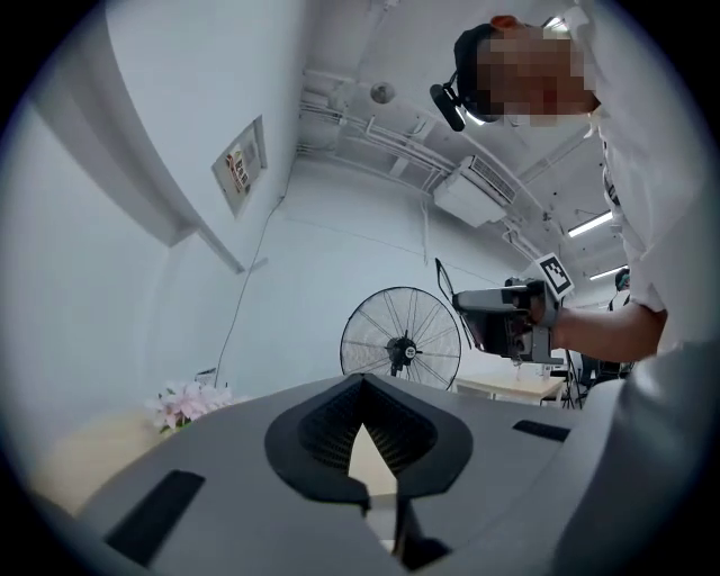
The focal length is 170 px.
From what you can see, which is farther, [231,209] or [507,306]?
[231,209]

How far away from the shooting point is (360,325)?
0.962 metres

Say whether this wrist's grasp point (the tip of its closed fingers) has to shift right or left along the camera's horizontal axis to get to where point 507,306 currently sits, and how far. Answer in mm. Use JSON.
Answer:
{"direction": "right", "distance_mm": 180}

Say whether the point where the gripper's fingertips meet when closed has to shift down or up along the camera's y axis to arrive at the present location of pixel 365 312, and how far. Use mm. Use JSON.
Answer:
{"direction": "down", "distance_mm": 90}

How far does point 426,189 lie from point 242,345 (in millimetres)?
2891

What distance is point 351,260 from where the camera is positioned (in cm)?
172.3

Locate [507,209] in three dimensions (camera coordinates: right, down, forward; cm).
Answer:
(244.7, -129.9, 213.8)

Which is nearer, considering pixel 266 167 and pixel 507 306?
pixel 507 306

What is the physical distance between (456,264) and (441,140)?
1.711 m

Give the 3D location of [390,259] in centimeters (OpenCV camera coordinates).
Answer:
(33.9, -32.0, 186.9)

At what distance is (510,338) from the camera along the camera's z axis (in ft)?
0.655

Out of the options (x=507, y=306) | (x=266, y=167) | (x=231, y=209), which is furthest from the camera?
(x=266, y=167)

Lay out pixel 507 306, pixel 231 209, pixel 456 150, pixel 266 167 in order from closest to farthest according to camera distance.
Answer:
pixel 507 306
pixel 231 209
pixel 266 167
pixel 456 150

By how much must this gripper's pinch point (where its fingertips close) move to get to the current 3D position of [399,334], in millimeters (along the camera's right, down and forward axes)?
(236, 240, 907)

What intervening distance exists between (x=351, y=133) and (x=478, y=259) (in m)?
2.532

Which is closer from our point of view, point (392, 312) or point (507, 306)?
point (507, 306)

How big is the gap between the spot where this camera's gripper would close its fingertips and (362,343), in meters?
0.878

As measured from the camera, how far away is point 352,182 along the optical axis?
6.391ft

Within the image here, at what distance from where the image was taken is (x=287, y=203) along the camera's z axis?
1.634 metres

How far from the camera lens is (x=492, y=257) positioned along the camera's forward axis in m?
2.525

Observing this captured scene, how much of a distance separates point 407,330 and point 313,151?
222.1cm

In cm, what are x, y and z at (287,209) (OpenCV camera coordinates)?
(-77.7, -82.8, 162.0)

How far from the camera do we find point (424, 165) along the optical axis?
1.833m

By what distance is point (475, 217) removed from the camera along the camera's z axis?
213.9 centimetres

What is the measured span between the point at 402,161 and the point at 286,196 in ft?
4.970

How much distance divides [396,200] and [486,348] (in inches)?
89.62

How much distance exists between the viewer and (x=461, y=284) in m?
2.133
